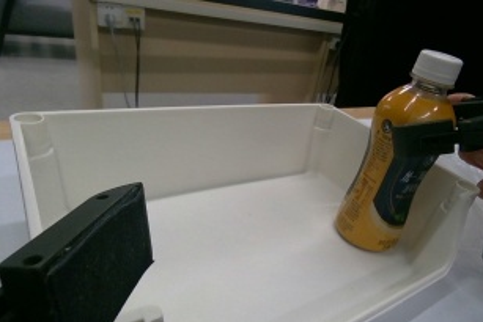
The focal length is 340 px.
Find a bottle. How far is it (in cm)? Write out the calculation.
Pixel: (394, 168)
Edge pixels: (356, 247), (441, 54)
Span in the image = sqrt((441 - 356)**2 + (247 - 54)**2) = 211 px
Physical span ~ 16.3 cm
Distance from the camera = focal length * physical span / span in the image = 340 * 16.3 / 211 = 26.3 cm
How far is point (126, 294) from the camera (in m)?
0.082
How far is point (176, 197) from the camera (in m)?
0.319
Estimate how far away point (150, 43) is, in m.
1.416
